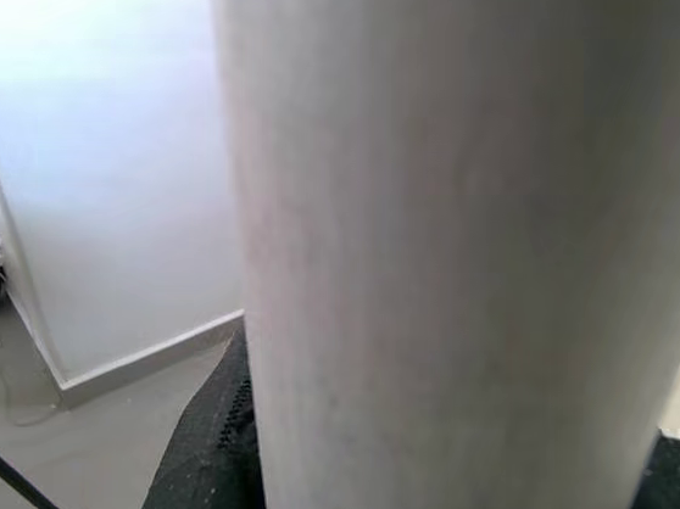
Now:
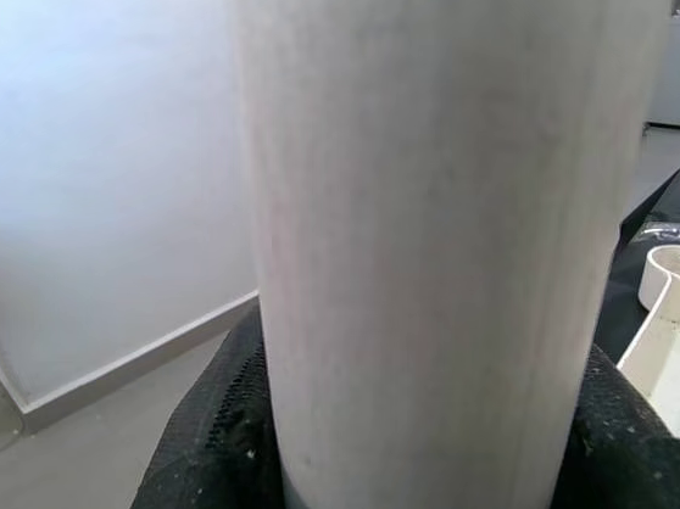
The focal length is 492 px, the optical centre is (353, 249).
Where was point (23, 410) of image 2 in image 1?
[62, 387]
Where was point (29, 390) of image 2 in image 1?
[68, 367]
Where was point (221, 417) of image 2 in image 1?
on the gripper
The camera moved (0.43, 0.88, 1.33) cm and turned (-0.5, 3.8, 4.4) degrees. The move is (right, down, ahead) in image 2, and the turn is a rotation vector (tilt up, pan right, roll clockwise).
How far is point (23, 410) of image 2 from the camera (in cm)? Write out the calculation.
Same point in image 1: (62, 387)
Lens distortion: small
With the camera's turn undone = (62, 387) rotated by (0.5, -3.8, -4.4) degrees = (29, 412)
Shift in x = 29 − 23 = 6 px, too small to triangulate
Estimated depth ≈ 108.8 cm
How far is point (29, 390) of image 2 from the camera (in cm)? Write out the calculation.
Same point in image 1: (68, 367)
Lens distortion: small
With the camera's turn undone = (68, 367) rotated by (0.5, -3.8, -4.4) degrees = (34, 391)
Shift in x = 34 − 29 = 5 px, too small to triangulate
Estimated depth ≈ 109.3 cm
